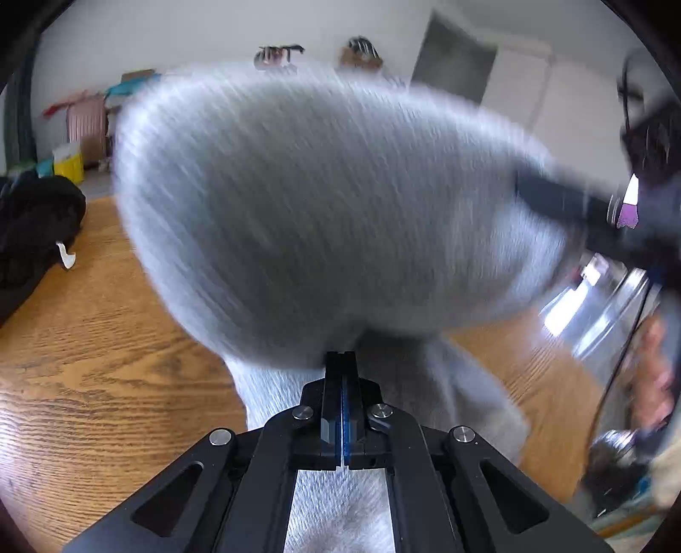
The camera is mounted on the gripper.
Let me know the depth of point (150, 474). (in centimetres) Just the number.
8.9

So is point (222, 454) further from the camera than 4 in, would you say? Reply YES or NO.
NO

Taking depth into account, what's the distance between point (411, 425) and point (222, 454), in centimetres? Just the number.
5.9

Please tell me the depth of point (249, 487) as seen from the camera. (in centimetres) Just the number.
4.9

